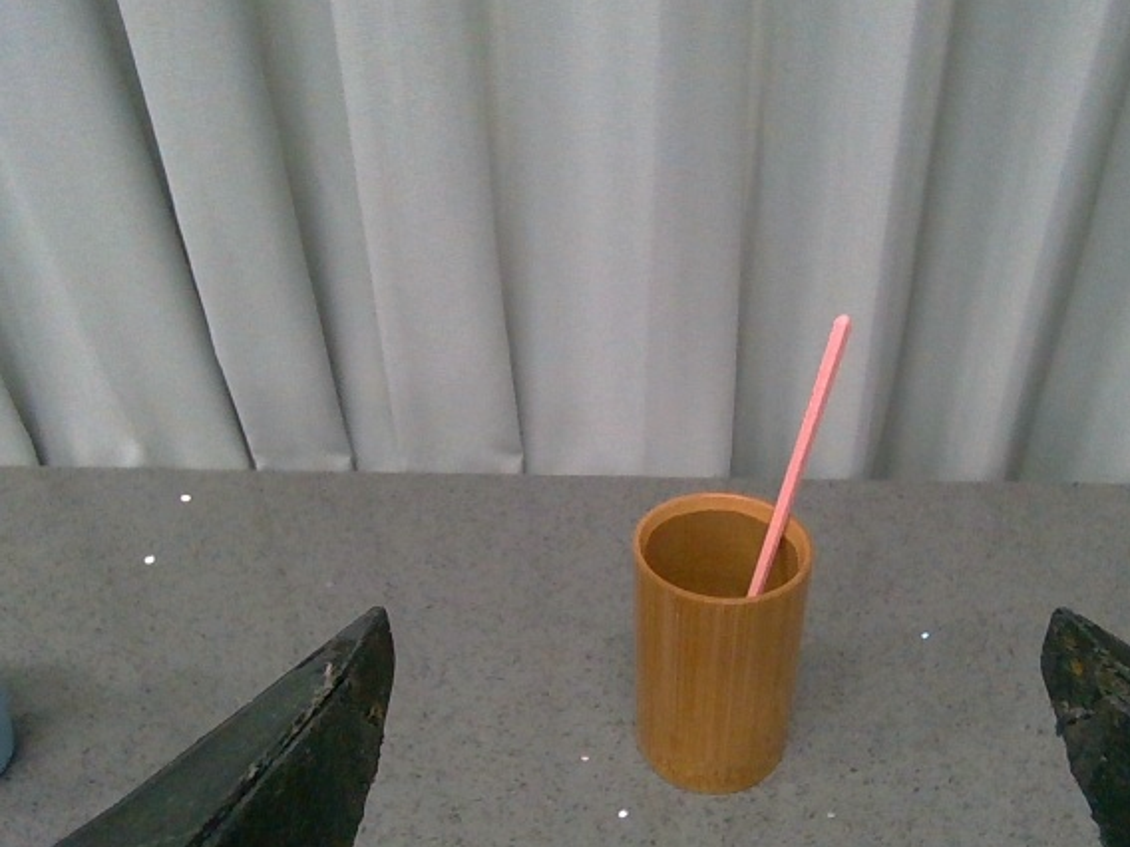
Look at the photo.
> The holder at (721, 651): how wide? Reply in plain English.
The physical width of the holder at (721, 651) comes out to 7.6 cm.
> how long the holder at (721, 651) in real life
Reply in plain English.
At full length, the holder at (721, 651) measures close to 14.8 cm.
